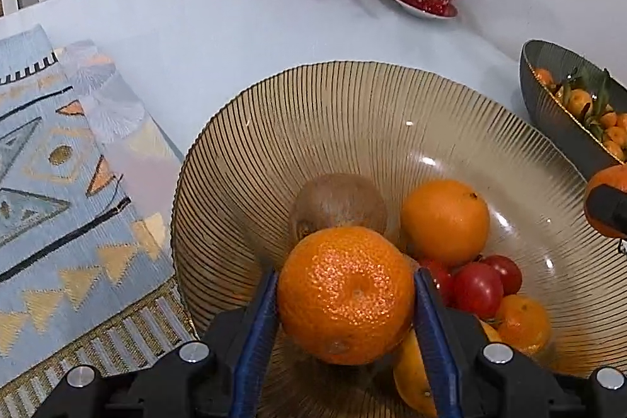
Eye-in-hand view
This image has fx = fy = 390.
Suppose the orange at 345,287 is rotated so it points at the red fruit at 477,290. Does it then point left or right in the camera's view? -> right
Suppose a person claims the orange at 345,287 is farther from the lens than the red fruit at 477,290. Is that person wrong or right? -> wrong
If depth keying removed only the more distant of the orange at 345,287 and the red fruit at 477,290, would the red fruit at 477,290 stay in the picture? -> no
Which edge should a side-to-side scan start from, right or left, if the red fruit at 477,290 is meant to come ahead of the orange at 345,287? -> right
